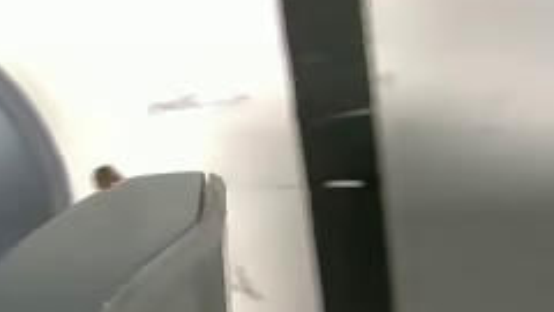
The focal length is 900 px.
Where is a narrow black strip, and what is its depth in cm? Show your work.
Position in the image: (328, 102)
Edge pixels: (297, 121), (372, 112)
Span in pixels = sqrt((372 - 297)**2 + (121 - 112)**2) = 76 px
Physical span ~ 1.8 cm
Depth = focal length * physical span / span in pixels = 900 * 1.8 / 76 = 21.3 cm
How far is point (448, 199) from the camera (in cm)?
22.2
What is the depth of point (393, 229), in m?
0.230
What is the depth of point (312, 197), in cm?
23.0
